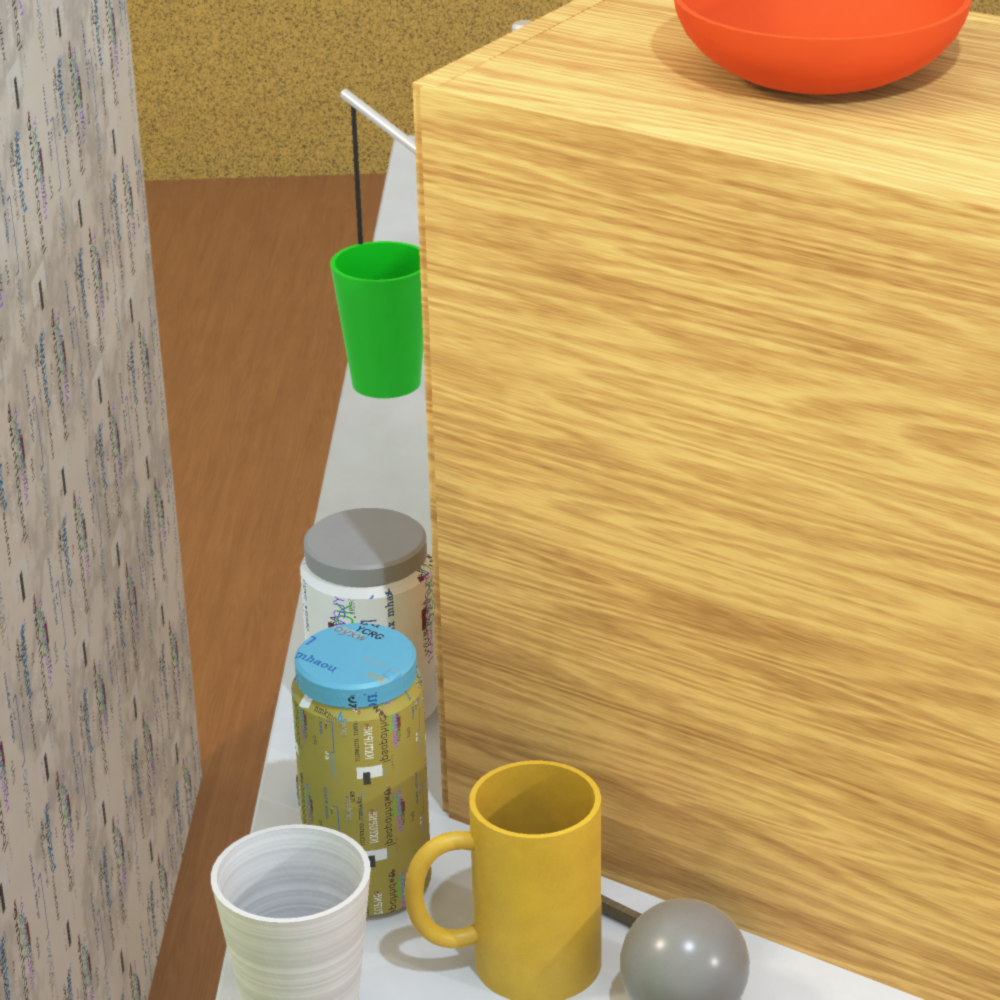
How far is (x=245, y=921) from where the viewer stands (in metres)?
1.236

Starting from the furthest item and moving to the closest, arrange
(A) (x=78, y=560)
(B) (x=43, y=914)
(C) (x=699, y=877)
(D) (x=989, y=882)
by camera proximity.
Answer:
(A) (x=78, y=560) > (B) (x=43, y=914) > (C) (x=699, y=877) > (D) (x=989, y=882)

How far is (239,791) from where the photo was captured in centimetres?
280.7

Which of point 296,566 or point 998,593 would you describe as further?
point 296,566

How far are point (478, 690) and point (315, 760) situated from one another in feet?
0.376

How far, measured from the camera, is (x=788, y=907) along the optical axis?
1.345 metres

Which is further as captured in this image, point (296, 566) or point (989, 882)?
point (296, 566)

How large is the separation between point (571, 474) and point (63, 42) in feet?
3.240

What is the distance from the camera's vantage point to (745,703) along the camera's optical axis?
51.24 inches

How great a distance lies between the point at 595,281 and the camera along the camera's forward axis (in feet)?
4.071

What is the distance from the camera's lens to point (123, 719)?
7.806ft

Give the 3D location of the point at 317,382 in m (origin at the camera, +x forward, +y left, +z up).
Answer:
(3.703, 0.268, 0.173)

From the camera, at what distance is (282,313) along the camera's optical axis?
391.8 centimetres

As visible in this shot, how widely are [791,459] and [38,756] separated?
982 mm

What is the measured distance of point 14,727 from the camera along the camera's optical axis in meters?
1.945

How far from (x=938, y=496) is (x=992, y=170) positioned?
15.4 cm

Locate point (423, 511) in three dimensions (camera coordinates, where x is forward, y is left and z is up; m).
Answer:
(1.788, 0.054, -0.008)
